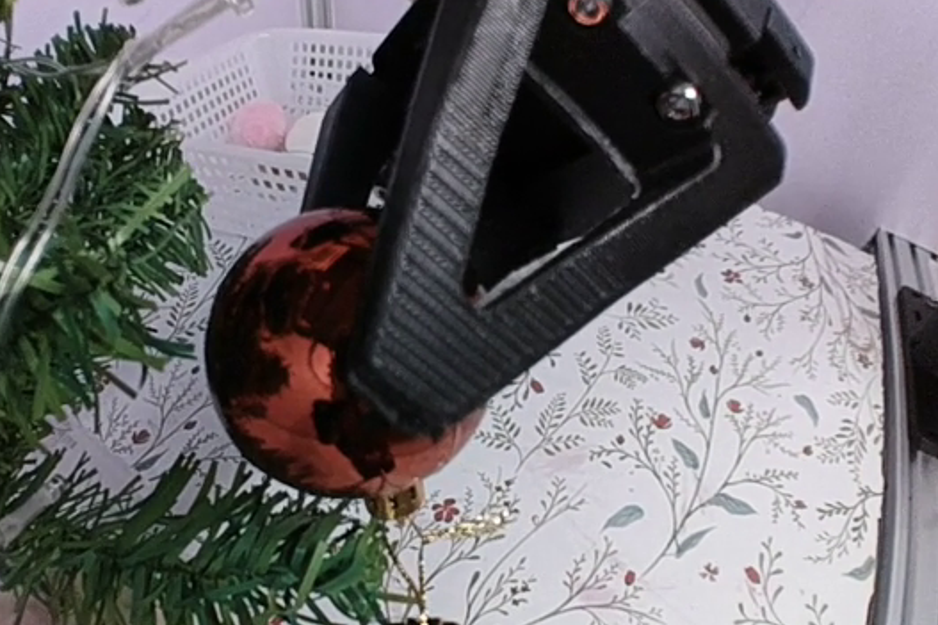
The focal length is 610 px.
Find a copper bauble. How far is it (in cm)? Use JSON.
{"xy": [285, 312], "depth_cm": 8.9}
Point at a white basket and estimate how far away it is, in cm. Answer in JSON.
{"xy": [296, 70], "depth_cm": 57.5}
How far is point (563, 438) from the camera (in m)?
0.335
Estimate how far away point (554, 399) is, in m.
0.356
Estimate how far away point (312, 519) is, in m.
0.114
